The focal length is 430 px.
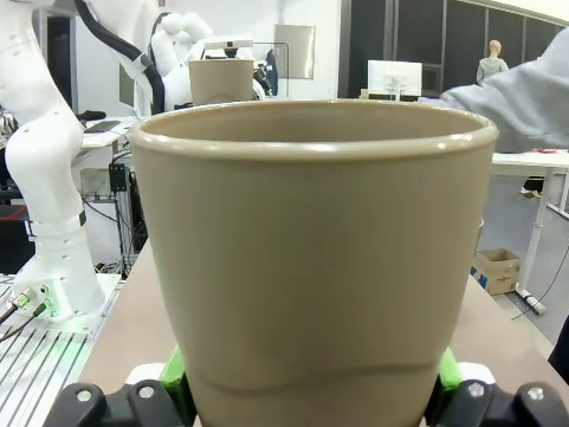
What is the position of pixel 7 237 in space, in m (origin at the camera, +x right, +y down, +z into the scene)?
(-1.463, 0.128, 1.926)

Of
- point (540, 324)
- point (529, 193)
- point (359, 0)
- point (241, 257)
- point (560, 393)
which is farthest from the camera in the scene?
point (359, 0)

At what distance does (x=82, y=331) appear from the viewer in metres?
0.752

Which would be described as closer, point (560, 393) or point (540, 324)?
point (560, 393)

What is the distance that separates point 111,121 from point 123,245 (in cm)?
110.3

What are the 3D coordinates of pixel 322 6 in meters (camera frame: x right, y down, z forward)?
(0.506, -2.742, 5.184)

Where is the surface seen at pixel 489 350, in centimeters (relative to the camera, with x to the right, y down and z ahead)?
(27.6, 18.5, 51.0)

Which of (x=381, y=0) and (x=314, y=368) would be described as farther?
(x=381, y=0)

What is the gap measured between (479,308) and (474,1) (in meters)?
6.013

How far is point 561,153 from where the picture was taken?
194.6cm

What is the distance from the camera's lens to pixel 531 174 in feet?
5.689

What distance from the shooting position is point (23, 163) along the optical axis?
0.619 meters

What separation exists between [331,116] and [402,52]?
5969 mm

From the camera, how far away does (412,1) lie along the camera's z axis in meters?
5.208

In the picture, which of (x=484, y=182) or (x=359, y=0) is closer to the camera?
(x=484, y=182)

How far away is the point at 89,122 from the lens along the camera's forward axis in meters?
2.964

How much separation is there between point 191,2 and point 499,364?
5.680 m

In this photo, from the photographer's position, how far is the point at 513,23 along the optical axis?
521.0cm

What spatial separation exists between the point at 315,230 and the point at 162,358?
49.7 cm

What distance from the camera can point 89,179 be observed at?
254.7cm

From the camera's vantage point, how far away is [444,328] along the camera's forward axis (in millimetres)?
85

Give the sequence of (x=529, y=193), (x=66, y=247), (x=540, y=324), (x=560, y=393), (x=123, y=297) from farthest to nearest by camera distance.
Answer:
1. (x=529, y=193)
2. (x=540, y=324)
3. (x=66, y=247)
4. (x=123, y=297)
5. (x=560, y=393)

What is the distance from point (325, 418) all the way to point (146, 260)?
0.732 m
